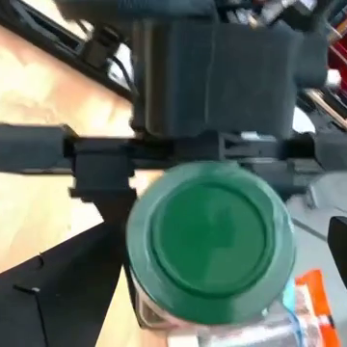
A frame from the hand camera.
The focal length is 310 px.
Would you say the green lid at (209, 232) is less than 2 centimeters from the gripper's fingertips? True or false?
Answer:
False.
